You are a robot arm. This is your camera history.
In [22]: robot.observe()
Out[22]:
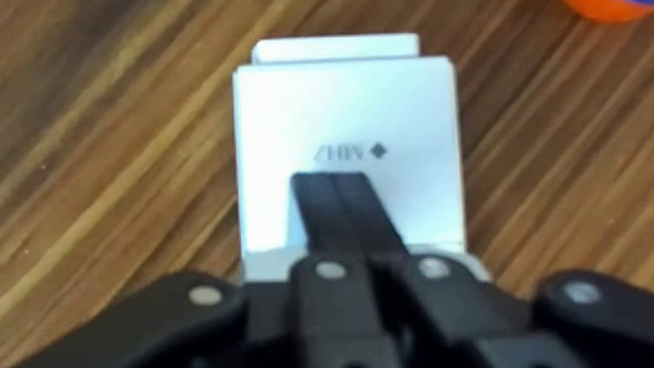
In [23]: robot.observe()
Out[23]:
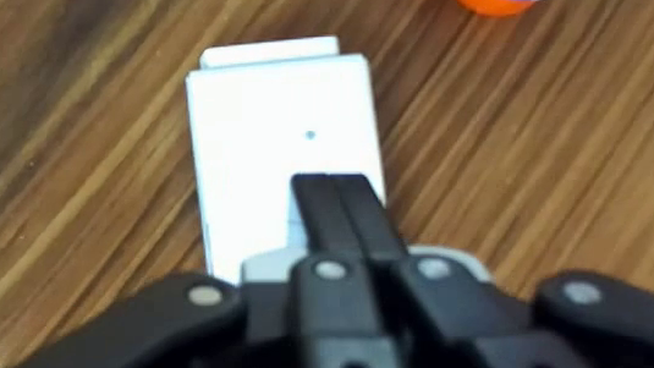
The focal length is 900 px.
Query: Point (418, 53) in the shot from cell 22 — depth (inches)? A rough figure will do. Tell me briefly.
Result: Maybe 7 in.
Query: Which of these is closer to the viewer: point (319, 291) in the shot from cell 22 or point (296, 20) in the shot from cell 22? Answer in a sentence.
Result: Point (319, 291) in the shot from cell 22 is the nearer one.
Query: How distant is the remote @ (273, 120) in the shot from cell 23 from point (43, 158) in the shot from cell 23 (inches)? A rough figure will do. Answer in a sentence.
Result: That's roughly 2 in.
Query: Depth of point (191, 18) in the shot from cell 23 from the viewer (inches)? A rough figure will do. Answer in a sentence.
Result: It's 9 in away.
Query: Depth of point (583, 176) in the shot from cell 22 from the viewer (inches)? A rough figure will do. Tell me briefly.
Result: 8 in, roughly.
